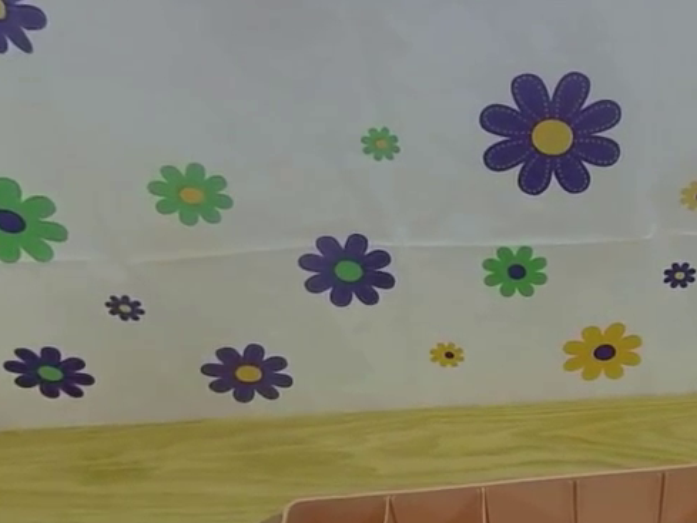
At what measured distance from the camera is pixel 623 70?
0.475m

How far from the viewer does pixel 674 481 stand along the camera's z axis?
441 mm

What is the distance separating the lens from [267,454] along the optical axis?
0.648 m

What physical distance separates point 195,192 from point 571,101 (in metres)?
0.273

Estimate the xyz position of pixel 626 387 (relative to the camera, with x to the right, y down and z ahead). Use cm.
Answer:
(23.8, 12.1, 60.5)

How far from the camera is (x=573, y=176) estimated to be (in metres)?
0.519

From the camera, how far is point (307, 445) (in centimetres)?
64.3

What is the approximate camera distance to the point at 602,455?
21.93 inches

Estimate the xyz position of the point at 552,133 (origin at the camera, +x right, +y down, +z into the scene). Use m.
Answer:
(0.138, -0.101, 0.505)

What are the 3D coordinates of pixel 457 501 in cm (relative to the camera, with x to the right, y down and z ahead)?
(6.7, 17.6, 47.4)

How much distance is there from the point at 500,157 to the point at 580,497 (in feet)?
0.885

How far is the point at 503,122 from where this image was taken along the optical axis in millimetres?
512

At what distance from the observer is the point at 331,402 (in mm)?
662

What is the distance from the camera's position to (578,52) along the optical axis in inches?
18.76
